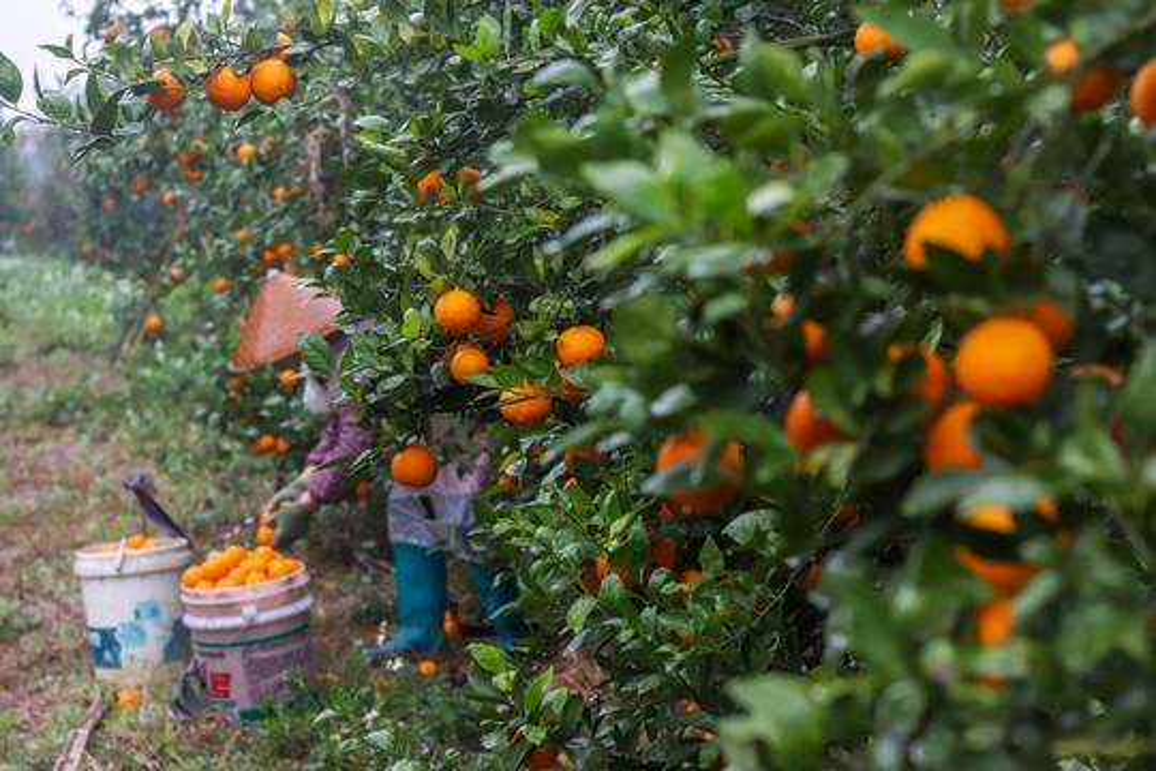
Compute the depth of the white plastic bucket @ (251, 641) in camera coordinates.
(A) 2.9 meters
(B) 1.8 meters
(C) 4.6 meters
Answer:
(C) 4.6 meters
distance from the conical hat @ (281, 322) to the white plastic bucket @ (251, 641)?
(A) 1.7 meters
(B) 0.9 meters
(C) 3.2 meters
Answer:
(B) 0.9 meters
Before the grasp: does the white plastic bucket @ (251, 641) fit within a 0.15 meters grip aperture?
(A) No
(B) Yes
Answer:
(A) No
